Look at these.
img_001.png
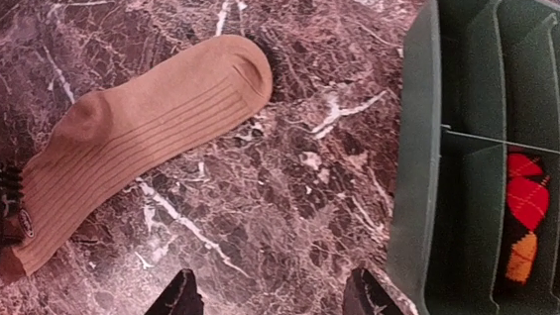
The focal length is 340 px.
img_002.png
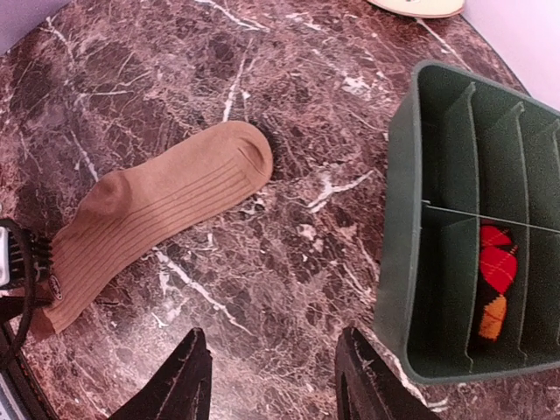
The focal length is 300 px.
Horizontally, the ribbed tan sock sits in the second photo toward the left.
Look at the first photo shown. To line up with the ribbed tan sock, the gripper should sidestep left.
